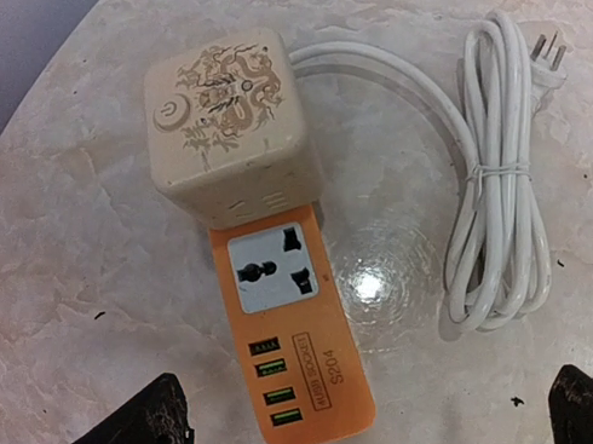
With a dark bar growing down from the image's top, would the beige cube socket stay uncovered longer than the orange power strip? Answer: no
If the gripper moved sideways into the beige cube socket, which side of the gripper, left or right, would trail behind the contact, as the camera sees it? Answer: right
